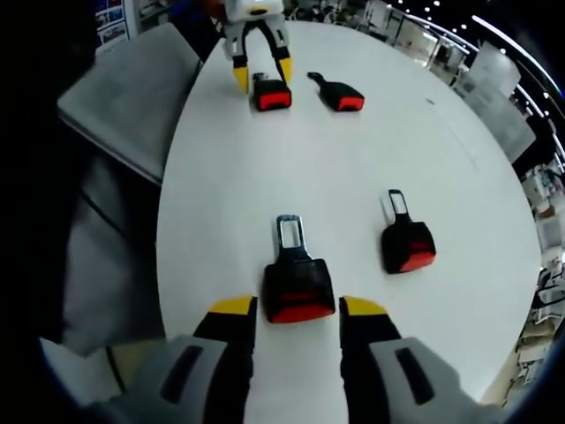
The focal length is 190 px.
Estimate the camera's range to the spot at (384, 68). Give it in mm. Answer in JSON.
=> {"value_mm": 402}
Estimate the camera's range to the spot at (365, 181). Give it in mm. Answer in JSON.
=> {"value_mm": 196}
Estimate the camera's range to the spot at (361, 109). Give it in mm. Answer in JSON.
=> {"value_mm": 258}
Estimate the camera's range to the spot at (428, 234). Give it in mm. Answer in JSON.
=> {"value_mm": 141}
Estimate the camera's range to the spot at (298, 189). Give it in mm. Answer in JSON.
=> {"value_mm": 186}
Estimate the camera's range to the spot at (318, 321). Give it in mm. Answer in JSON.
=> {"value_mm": 137}
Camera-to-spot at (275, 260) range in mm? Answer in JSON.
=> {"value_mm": 156}
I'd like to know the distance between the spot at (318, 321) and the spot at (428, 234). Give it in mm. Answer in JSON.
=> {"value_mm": 129}
